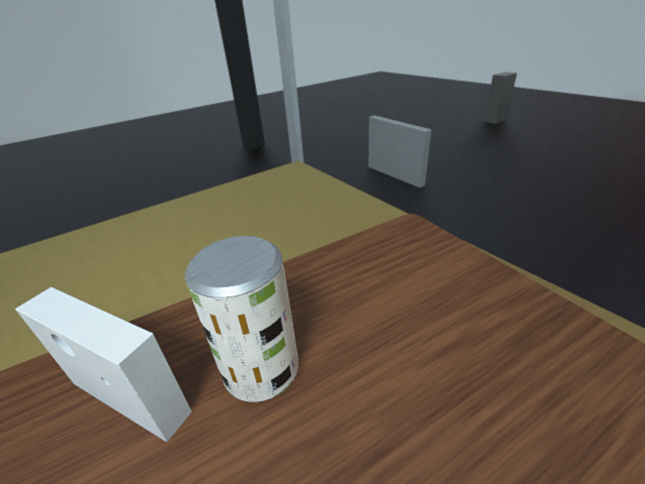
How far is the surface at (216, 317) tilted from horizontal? 90 degrees.
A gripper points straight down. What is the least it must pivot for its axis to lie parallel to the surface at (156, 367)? 0 degrees.
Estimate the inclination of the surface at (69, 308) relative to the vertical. 90 degrees.
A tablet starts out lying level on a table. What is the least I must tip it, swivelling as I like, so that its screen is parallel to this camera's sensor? 56 degrees.
